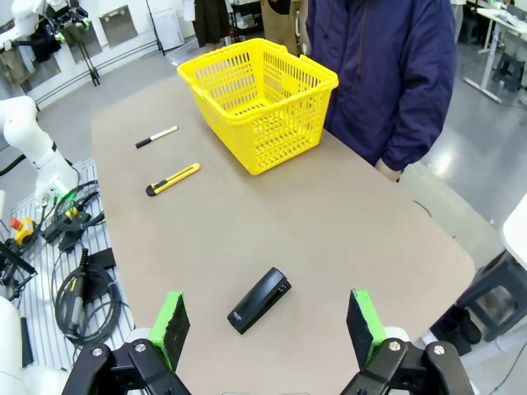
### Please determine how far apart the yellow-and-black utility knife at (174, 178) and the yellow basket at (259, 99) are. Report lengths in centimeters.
Around 36.3 centimeters.

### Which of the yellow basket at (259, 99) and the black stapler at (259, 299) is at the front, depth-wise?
The black stapler.

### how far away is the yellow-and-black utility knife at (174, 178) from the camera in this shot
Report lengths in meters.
Around 0.693 meters.

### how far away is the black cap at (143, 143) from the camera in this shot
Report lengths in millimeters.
Around 814 millimeters.

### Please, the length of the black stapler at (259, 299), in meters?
Around 0.114 meters.

